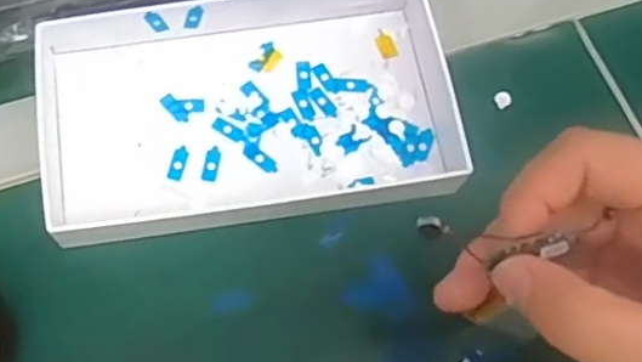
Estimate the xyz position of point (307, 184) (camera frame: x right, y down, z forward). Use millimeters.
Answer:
(-7, 1, 327)

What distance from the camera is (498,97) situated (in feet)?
1.161

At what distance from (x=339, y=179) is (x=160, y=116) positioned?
8.5 cm

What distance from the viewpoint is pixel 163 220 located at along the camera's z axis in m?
0.314

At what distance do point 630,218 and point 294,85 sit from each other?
163mm

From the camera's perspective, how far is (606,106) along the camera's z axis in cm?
35.8

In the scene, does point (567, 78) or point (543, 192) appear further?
point (567, 78)

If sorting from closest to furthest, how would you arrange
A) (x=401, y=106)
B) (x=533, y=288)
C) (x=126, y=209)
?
1. (x=533, y=288)
2. (x=126, y=209)
3. (x=401, y=106)

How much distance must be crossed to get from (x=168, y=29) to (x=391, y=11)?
0.350ft

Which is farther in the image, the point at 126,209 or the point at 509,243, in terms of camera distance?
the point at 126,209

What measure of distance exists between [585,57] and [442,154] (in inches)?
3.47

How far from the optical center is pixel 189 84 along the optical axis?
33.8 centimetres

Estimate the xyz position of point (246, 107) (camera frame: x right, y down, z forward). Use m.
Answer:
(-0.034, -0.034, 0.337)

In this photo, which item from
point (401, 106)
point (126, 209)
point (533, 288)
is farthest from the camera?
point (401, 106)

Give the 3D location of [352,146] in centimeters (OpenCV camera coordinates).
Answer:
(1.3, -1.6, 33.6)

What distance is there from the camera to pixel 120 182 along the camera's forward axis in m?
0.316

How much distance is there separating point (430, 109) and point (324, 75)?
0.050 metres

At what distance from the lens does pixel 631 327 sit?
0.680 ft

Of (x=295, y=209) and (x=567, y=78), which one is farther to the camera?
(x=567, y=78)

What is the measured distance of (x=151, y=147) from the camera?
1.070 feet

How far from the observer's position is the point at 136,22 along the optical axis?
325mm

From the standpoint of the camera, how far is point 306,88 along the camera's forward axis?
1.128ft
